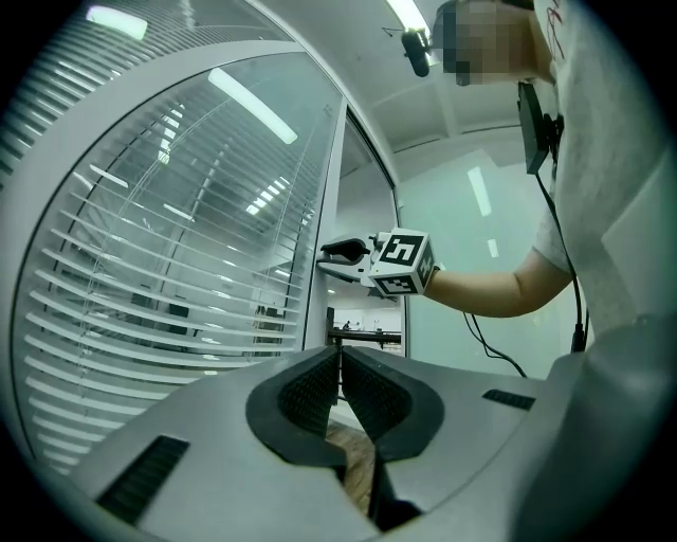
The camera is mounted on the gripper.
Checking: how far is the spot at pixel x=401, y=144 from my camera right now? 226.8cm
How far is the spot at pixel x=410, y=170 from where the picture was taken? 210.5cm
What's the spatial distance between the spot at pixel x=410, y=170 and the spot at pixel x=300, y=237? 259.2cm
